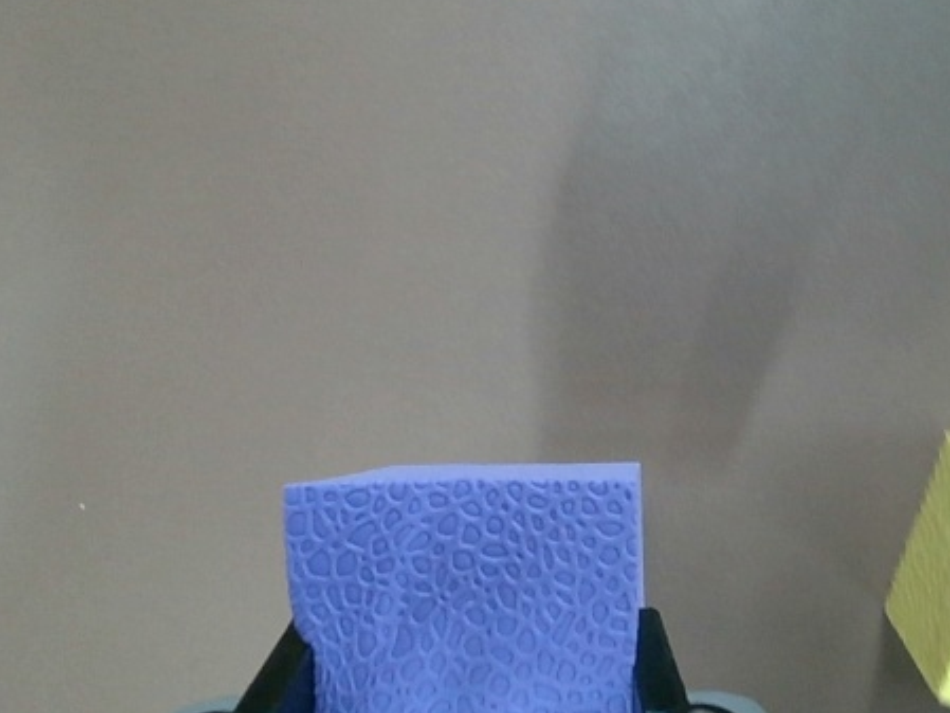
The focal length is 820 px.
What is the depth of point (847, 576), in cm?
26.3
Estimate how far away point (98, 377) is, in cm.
30.9
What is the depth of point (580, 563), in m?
0.132
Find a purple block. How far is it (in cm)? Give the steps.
Pixel: (466, 597)
Edges: (315, 661), (633, 657)
Apparent size = sqrt((633 - 315)**2 + (661 - 657)**2) = 318 px
Actual size ~ 5.2 cm
Distance = focal length * actual size / apparent size = 820 * 5.2 / 318 = 13.4 cm
